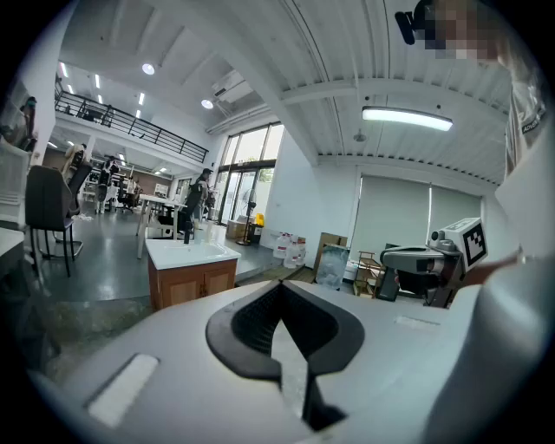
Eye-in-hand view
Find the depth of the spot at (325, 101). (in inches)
56.0 in.
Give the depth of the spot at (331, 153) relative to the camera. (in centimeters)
286.3 cm.
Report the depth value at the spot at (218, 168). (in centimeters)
561.8 cm.
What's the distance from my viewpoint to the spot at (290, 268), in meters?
2.427 m.
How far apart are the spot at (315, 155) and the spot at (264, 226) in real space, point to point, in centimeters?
231.9 cm.
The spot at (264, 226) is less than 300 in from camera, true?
Yes.
